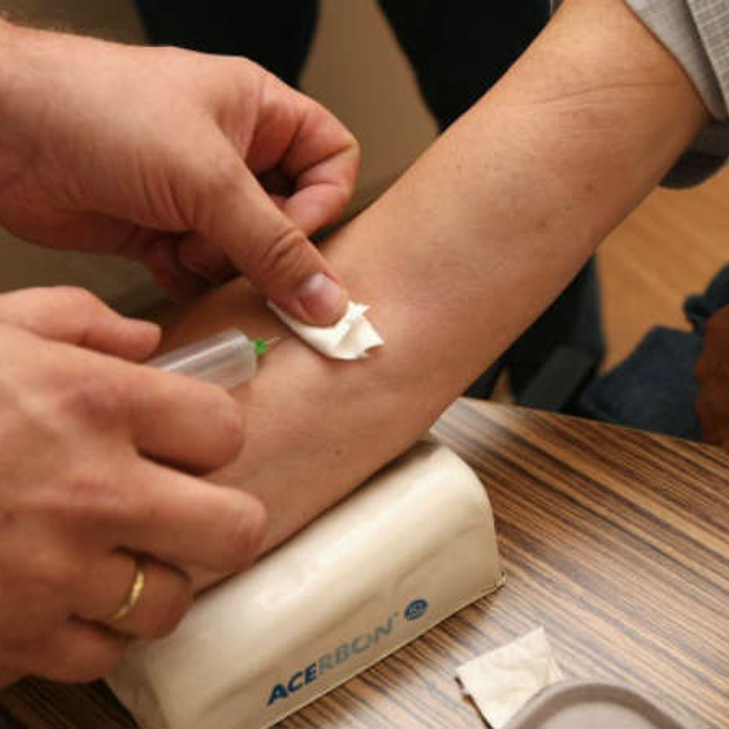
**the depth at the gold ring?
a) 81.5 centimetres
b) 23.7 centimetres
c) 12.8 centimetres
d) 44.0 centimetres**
d

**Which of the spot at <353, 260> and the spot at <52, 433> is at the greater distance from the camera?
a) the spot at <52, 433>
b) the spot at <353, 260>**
b

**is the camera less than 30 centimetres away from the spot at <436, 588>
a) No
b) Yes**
a

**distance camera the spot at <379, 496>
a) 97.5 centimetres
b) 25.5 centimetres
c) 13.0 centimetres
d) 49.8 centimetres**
d

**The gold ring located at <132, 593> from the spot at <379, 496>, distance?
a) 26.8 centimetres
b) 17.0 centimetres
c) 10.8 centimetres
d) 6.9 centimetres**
c

